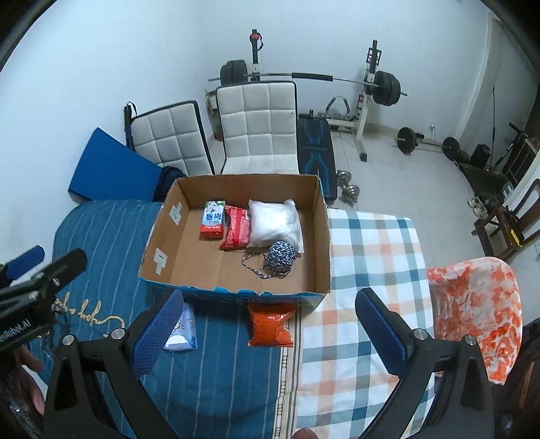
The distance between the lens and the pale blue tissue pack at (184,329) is 332 mm.
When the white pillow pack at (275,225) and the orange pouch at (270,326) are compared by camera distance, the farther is the white pillow pack.
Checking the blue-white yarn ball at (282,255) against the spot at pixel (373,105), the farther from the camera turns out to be the spot at pixel (373,105).
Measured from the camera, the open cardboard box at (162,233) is 391 mm away.
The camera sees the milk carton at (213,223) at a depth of 442 mm.
